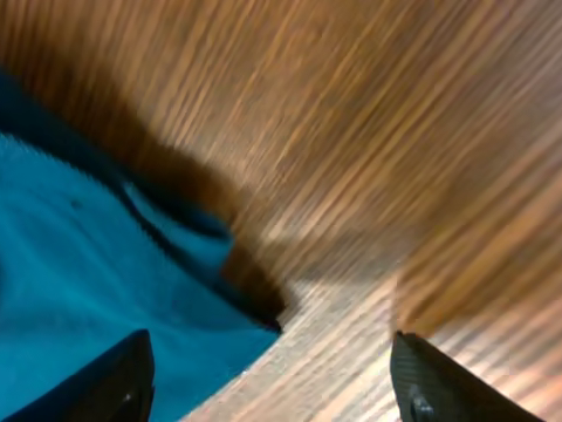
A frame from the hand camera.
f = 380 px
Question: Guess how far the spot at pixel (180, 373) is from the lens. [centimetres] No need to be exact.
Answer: 12 cm

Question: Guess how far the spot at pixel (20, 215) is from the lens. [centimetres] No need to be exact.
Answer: 11 cm

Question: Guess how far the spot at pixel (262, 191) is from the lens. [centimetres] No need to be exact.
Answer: 10 cm

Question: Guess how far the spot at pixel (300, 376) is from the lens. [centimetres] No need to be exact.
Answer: 12 cm

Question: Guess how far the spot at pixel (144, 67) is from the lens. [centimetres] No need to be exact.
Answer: 10 cm

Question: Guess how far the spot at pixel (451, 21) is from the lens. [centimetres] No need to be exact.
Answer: 7 cm

